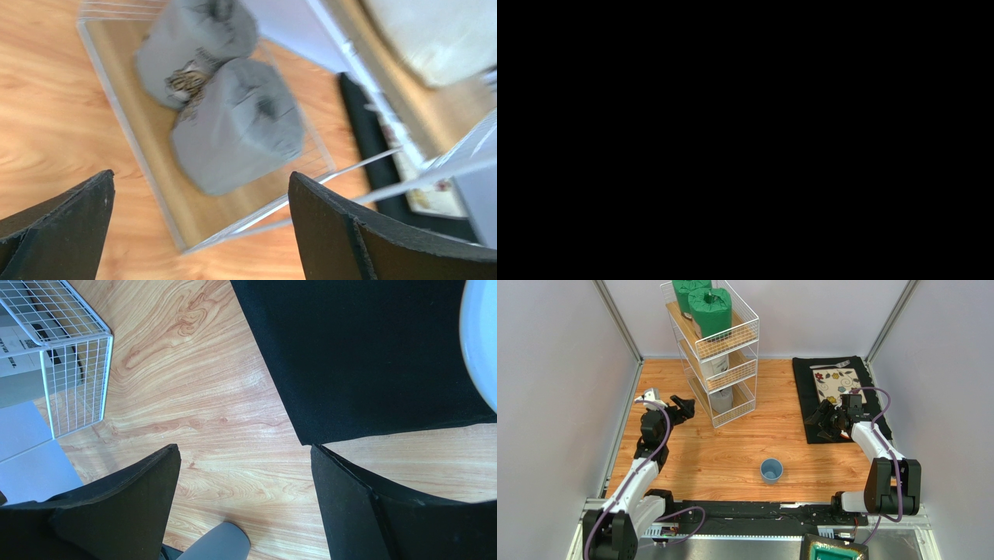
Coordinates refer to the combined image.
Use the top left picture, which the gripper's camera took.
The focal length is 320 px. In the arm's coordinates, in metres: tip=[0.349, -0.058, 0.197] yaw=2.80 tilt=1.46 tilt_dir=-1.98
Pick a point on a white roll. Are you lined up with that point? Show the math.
White roll: pixel (428, 13)
Going straight down, the gripper lands at: (97, 255)
Error right in the picture ≈ 0.080 m
Error up in the picture ≈ 0.076 m
Picture right, in the arm's axes = (cos(yaw), sin(yaw)) = (cos(2.80), sin(2.80)) = (-0.942, 0.335)
Picture up, in the arm's axes = (-sin(yaw), cos(yaw)) = (-0.335, -0.942)
Move = error right * picture right + error up * picture up = 0.080 * (-0.942, 0.335) + 0.076 * (-0.335, -0.942) = (-0.101, -0.045) m
New position = tip + move = (0.349, -0.058) + (-0.101, -0.045) = (0.248, -0.103) m
Distance to move = sqrt((-0.101)^2 + (-0.045)^2) = 0.111 m
Lined up (within 0.02 m)? 0.111 >= 0.02, so no
